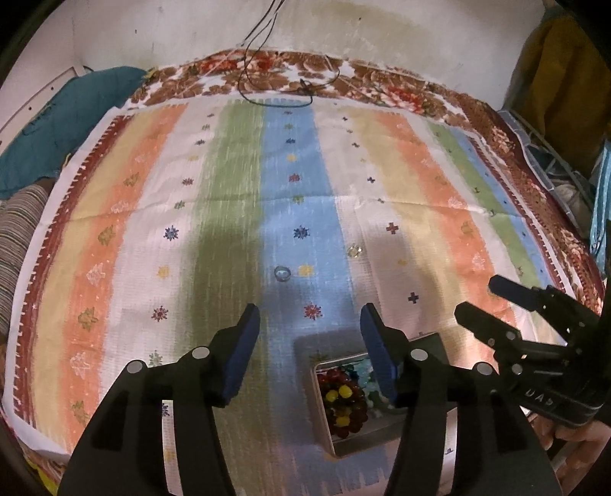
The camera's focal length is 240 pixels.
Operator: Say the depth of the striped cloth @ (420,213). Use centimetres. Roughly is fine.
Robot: 38 cm
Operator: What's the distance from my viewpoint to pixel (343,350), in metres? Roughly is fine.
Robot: 0.25 m
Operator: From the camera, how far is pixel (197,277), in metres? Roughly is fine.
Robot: 0.27 m
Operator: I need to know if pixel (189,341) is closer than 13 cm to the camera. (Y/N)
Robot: N
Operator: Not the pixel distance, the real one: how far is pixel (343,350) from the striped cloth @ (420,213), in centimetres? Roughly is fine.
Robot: 28 cm
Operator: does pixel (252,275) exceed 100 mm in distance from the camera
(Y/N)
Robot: Y
